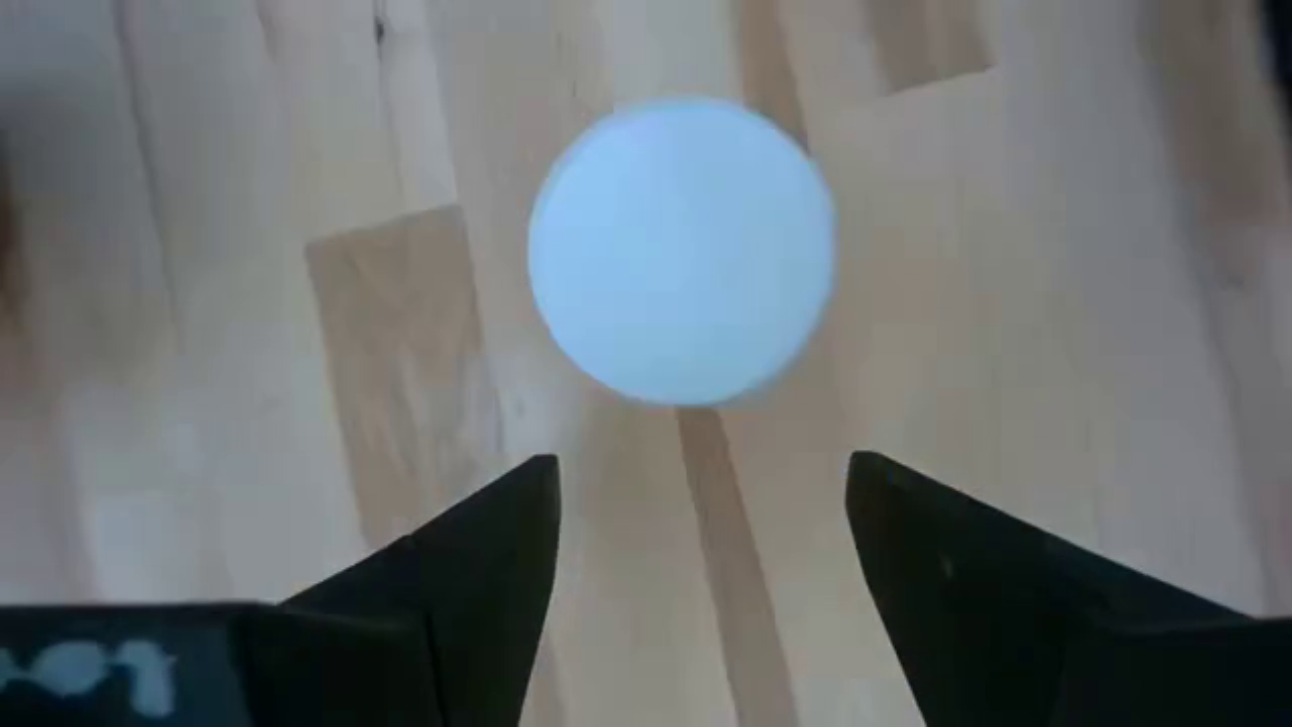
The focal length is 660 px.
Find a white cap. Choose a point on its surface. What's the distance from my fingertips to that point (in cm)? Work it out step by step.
Where the fingertips would meet: pixel (712, 484), depth ≈ 11.0 cm
White cap: pixel (685, 251), depth ≈ 10.5 cm
Ahead = object depth − fingertip depth = 10.5 − 11.0 = -0.5 cm
Right of the fingertips ≈ -0.5 cm
Down from the fingertips ≈ -3.8 cm
Distance = √(ahead² + right² + down²) = √((-0.5)² + (-0.5)² + (-3.8)²) = 3.9 cm
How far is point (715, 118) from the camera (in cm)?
10.3
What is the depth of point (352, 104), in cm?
18.5
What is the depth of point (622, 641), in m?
0.177
